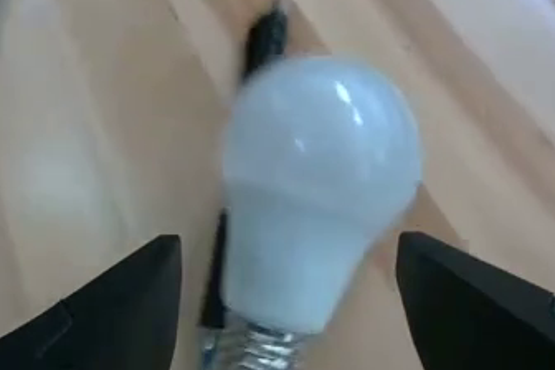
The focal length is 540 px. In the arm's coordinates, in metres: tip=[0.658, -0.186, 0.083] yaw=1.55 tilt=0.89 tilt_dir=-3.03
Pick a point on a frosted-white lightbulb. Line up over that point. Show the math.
Frosted-white lightbulb: pixel (311, 192)
Going straight down, the gripper lands at: (318, 306)
Offset right in the image ≈ 0.000 m
Offset up in the image ≈ 0.025 m
Image right, in the arm's axes = (cos(yaw), sin(yaw)) = (cos(1.55), sin(1.55)) = (0.021, 1.000)
Image up, in the arm's axes = (-sin(yaw), cos(yaw)) = (-1.000, 0.021)
Move = offset right * image right + offset up * image up = 0.000 * (0.021, 1.000) + 0.025 * (-1.000, 0.021) = (-0.025, 0.001) m
Target = tip + move = (0.658, -0.186) + (-0.025, 0.001) = (0.633, -0.185) m
Distance to move = sqrt((-0.025)^2 + 0.001^2) = 0.025 m
Lined up before moving (within 0.02 m)? 0.025 >= 0.02, so no
